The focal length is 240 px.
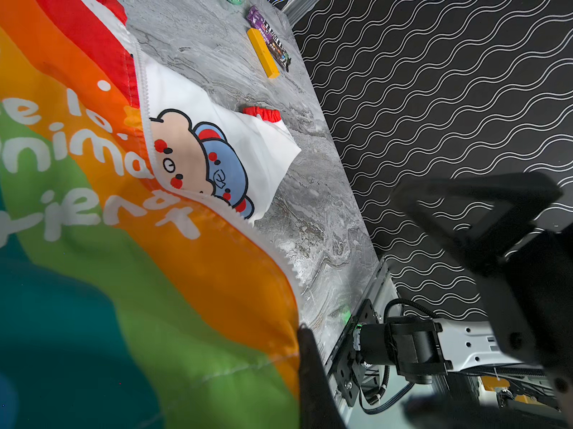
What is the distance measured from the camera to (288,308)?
0.313 feet

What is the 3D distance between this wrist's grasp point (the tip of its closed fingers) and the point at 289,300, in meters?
0.014

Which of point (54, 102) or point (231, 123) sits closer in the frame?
point (54, 102)

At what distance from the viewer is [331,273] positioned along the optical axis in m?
0.476

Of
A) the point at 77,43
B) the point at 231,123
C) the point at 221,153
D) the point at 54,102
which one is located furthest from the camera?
the point at 231,123

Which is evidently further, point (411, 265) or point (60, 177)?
point (411, 265)

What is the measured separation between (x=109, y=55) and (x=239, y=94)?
0.227 meters

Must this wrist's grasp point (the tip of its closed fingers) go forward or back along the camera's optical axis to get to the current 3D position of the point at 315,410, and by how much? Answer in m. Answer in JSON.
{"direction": "back", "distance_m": 0.035}

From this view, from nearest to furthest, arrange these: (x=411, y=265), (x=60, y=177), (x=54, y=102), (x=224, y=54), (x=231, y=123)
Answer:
(x=60, y=177), (x=54, y=102), (x=231, y=123), (x=224, y=54), (x=411, y=265)

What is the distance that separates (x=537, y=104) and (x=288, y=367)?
664 mm

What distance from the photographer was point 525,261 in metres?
0.134

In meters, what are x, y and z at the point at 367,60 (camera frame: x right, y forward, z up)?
(0.218, 0.614, 0.387)

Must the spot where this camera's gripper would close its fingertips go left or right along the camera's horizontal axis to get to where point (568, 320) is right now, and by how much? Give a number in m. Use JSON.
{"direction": "right", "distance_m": 0.131}

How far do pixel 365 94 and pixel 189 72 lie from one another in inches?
18.90

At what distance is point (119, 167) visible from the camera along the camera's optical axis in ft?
0.513

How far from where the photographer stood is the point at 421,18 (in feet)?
1.710

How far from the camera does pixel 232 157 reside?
28.2 centimetres

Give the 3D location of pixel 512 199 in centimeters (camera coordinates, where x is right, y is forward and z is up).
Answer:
(12.4, 12.4, 0.8)

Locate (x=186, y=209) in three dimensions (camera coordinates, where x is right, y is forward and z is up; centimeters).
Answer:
(-5.0, 12.4, 0.3)

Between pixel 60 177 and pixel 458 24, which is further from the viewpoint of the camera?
pixel 458 24

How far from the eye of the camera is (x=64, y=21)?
0.592 feet

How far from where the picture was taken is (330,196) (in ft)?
1.828

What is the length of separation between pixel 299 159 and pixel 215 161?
0.251 m

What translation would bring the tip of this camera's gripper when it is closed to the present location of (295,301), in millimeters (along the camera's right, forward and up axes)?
(-1, 5, 12)

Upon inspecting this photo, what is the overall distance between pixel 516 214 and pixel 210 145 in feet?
0.884

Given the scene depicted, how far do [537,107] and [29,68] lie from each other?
0.728 metres

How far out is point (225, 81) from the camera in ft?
1.272
